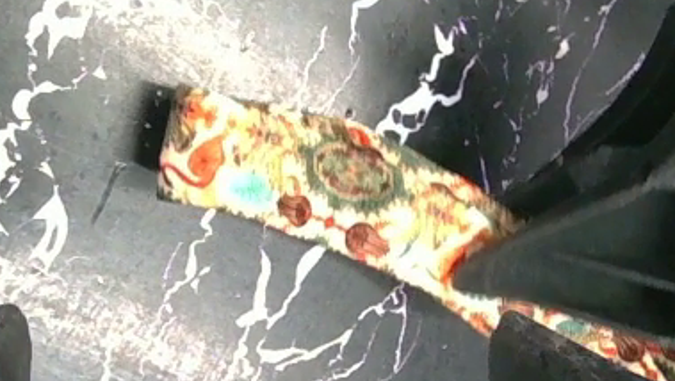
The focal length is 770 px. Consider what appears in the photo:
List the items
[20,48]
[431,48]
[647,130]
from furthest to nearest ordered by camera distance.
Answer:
[431,48] → [647,130] → [20,48]

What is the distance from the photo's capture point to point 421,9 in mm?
318

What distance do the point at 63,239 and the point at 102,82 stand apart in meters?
0.06

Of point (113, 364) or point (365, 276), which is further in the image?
point (365, 276)

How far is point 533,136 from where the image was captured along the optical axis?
0.35m

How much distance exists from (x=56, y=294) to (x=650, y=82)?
0.731 ft

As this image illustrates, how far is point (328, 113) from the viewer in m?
0.31

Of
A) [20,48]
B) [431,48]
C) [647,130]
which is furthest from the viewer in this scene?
[431,48]

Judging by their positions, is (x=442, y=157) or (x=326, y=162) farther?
(x=442, y=157)

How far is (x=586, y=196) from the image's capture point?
26.7cm

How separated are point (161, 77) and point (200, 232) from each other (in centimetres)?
6.0

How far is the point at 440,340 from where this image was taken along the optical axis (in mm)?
352

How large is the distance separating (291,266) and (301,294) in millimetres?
14

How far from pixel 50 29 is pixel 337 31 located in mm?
108

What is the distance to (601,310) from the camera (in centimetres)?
28.1

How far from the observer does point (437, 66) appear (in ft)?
1.07

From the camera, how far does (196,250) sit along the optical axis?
293 mm

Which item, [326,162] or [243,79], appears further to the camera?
[243,79]

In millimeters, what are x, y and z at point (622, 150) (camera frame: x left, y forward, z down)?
(-99, 280, -14)

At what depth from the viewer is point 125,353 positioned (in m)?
0.29

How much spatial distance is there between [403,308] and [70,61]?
0.17 meters

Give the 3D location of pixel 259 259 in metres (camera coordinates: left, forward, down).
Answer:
(0.032, 0.305, 0.028)

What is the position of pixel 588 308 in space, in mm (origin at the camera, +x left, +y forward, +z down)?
(-89, 282, 43)
